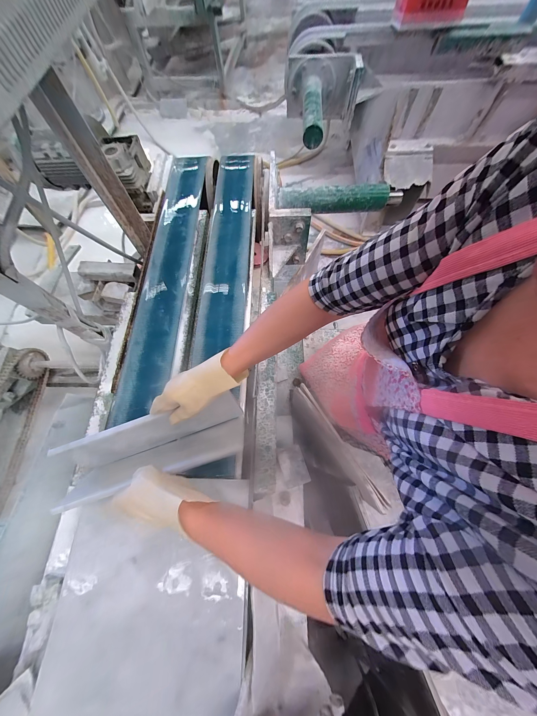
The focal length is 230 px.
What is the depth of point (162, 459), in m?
0.388
